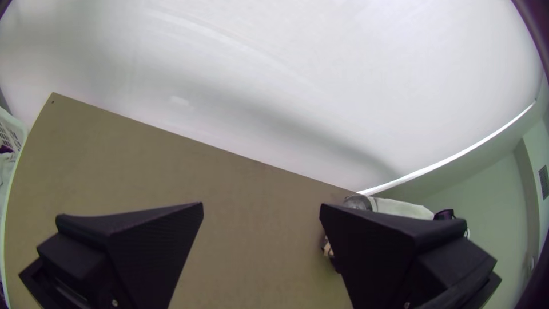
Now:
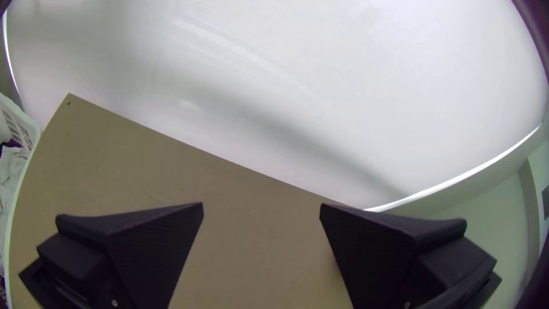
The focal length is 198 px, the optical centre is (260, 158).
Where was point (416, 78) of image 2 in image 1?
[395, 49]
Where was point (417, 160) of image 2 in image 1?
[406, 137]
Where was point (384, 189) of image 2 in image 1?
[375, 169]
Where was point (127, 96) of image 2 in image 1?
[107, 89]
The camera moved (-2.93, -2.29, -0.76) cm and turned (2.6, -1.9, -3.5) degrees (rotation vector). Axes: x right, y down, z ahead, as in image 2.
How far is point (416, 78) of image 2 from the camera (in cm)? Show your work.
Same point in image 1: (395, 49)
Lens distortion: too large to triangulate
Estimated depth ≈ 28.0 cm
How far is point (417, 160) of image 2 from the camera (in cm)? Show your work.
Same point in image 1: (406, 137)
Lens distortion: too large to triangulate
Estimated depth ≈ 54.5 cm
